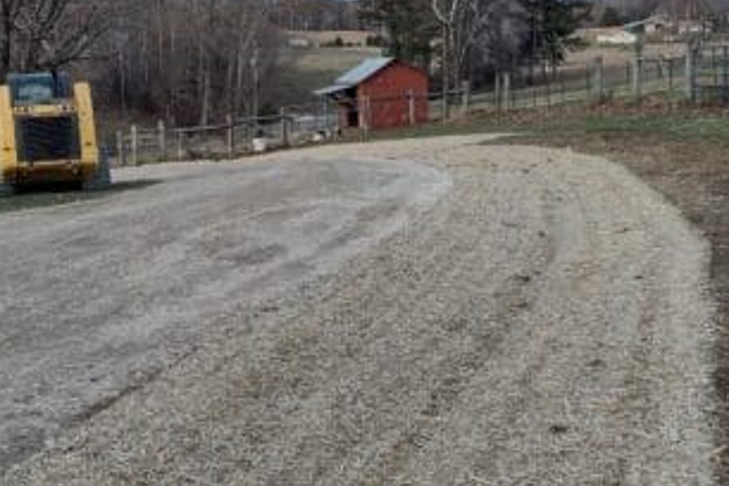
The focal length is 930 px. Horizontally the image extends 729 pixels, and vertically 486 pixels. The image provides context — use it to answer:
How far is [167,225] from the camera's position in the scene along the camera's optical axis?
410 inches

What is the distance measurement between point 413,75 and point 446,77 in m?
1.68

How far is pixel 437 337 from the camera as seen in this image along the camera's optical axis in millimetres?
6048

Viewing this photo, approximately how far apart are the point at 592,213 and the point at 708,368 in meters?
5.25

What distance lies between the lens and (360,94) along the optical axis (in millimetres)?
43517

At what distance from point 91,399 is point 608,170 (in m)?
11.3

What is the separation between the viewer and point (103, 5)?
37.2 metres

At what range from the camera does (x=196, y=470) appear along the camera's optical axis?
4.04m

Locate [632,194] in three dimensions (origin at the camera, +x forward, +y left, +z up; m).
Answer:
(12.20, -3.29, 0.62)

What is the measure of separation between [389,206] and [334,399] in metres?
6.64

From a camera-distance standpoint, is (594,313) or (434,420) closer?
(434,420)

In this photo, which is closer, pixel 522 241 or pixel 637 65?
pixel 522 241

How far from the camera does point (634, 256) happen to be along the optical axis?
28.2 ft

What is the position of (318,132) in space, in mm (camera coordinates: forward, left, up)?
(43096, 2171, 5123)

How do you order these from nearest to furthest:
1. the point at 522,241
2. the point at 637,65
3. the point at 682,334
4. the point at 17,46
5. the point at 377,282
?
the point at 682,334 < the point at 377,282 < the point at 522,241 < the point at 637,65 < the point at 17,46

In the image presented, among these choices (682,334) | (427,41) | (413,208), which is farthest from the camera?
(427,41)

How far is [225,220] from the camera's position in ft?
34.7

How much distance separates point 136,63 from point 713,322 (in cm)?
7029

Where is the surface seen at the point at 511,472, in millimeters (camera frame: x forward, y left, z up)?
(4145, -608, -973)

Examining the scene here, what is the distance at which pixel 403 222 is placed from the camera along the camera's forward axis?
10.1 metres

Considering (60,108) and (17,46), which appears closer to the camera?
(60,108)

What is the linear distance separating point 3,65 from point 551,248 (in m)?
30.4

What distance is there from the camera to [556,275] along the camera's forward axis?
777cm
